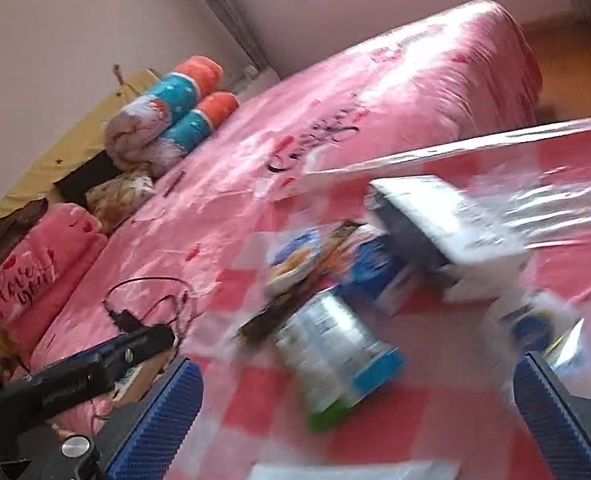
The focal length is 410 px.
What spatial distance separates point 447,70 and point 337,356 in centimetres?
81.9

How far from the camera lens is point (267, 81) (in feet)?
8.79

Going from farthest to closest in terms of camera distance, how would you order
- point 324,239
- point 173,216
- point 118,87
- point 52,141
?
point 118,87
point 52,141
point 173,216
point 324,239

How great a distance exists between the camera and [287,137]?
1.09 metres

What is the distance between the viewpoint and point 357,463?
213 millimetres

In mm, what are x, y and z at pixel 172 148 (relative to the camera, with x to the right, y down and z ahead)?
(-620, -451, 1926)

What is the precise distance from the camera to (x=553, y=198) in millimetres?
253

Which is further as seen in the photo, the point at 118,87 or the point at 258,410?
the point at 118,87

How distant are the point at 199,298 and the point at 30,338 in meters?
1.20

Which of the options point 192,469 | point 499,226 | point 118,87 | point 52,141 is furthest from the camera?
point 118,87

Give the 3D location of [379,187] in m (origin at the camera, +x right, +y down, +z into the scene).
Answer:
(0.061, -0.039, 0.290)

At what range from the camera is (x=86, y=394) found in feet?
0.60

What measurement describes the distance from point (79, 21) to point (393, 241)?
284.1 cm

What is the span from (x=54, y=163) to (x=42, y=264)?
2.705ft

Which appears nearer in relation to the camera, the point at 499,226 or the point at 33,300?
the point at 499,226

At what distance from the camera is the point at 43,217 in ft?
5.37

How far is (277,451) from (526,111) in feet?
4.19

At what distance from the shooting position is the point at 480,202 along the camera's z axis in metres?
0.30

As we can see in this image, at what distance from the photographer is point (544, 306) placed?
0.19 metres

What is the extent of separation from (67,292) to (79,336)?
1.818 ft

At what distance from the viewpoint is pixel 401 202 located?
263 millimetres

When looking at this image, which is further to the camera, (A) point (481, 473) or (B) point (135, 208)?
(B) point (135, 208)

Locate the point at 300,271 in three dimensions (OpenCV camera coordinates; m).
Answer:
(0.004, 0.027, 0.348)
